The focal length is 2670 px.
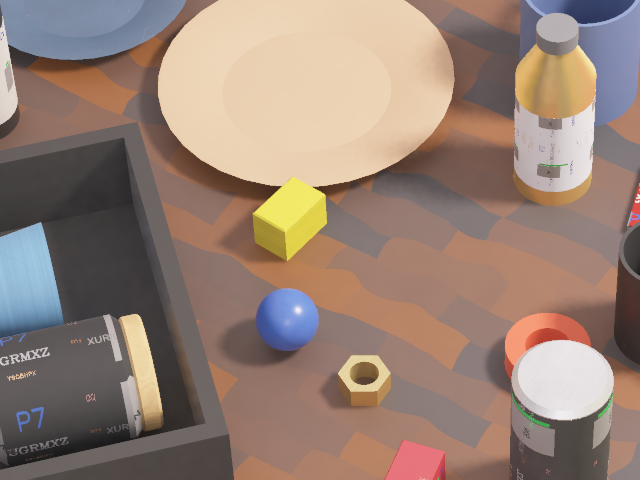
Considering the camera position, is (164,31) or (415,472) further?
(164,31)

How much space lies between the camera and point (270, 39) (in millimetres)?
2112

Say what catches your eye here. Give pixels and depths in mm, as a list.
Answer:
- ball [287, 319]: 1873 mm
- can [560, 413]: 1705 mm

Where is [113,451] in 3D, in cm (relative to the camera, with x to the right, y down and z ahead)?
(-13.6, 13.9, 175.7)

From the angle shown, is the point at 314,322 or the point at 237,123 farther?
the point at 237,123

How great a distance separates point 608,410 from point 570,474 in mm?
54

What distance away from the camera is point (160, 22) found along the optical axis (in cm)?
211.5

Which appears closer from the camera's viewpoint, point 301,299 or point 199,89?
point 301,299

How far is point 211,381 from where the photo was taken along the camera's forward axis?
1793 millimetres

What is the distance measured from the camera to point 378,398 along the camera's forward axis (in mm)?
1863

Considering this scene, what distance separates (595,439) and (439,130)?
388 mm

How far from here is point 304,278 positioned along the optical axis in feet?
6.397

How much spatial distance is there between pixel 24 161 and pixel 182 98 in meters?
0.169

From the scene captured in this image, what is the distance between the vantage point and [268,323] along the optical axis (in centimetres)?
187.7

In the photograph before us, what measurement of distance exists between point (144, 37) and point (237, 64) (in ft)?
0.253

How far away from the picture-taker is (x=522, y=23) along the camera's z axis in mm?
2007

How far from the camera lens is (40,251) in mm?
1863

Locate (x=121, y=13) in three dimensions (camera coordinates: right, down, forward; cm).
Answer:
(-15.9, -18.2, 214.0)
